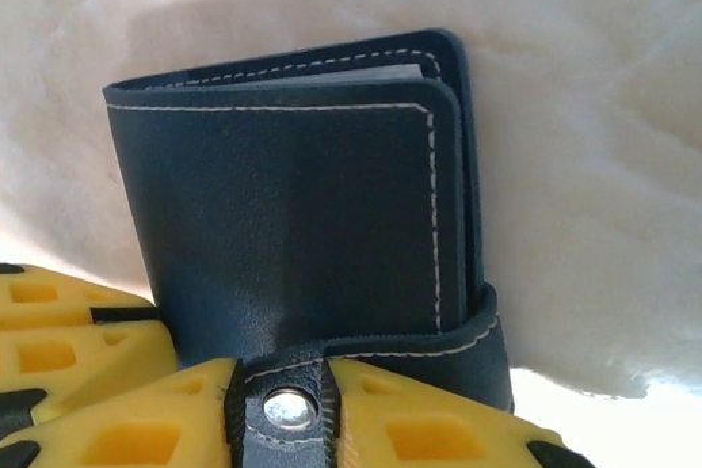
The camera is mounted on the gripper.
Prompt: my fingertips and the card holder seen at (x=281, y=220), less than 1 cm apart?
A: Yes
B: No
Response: B: No

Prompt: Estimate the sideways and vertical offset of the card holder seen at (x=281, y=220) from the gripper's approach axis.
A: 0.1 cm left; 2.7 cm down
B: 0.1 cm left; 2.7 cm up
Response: B: 0.1 cm left; 2.7 cm up

